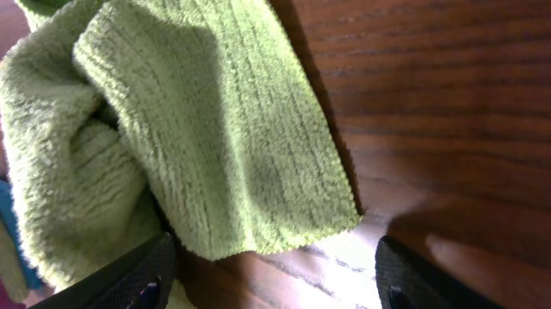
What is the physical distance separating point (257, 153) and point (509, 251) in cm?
8.8

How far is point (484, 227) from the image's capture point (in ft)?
0.263

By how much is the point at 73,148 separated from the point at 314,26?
10.3 centimetres

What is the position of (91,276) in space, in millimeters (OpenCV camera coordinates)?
(-42, 28, 63)

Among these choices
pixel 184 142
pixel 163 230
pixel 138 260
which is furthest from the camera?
pixel 163 230

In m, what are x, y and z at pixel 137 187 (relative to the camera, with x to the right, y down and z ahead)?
(-0.062, 0.015, 0.125)

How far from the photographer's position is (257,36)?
0.115 metres

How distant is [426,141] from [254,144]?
0.064 m

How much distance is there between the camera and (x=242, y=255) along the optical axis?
136 mm

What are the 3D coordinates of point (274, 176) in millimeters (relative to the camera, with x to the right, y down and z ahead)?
(0, 9, 115)

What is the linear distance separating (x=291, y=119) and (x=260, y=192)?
0.033 metres

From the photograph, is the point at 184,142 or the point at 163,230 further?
the point at 163,230

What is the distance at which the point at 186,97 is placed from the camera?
13.3cm

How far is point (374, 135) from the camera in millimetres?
94

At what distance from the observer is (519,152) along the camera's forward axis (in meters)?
0.074

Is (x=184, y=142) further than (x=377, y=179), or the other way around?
(x=184, y=142)

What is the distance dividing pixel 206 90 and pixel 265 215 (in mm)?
65

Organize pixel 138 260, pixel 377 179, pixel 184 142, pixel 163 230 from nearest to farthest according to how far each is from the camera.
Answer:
pixel 138 260, pixel 377 179, pixel 184 142, pixel 163 230

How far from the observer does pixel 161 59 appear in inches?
5.10

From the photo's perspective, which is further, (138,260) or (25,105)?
(25,105)

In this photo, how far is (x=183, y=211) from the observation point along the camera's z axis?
124mm

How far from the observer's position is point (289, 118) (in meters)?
0.110
